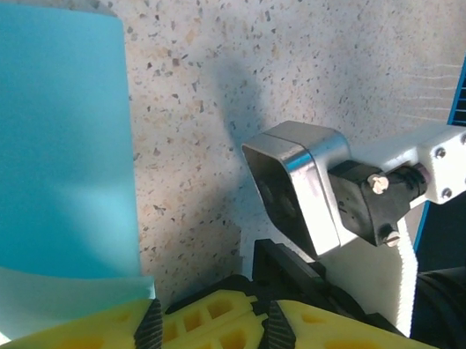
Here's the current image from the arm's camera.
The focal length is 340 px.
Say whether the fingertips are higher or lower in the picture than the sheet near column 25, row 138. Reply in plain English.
In the picture, the fingertips appear lower than the sheet near column 25, row 138.
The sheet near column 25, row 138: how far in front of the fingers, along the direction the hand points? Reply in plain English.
The approach depth from the fingertips to the sheet near column 25, row 138 is about 1.8 centimeters.
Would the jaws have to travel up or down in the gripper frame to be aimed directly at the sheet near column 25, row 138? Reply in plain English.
For pointing at the sheet near column 25, row 138, the required vertical shift in the gripper's own frame is up.
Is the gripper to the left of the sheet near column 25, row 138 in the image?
No.
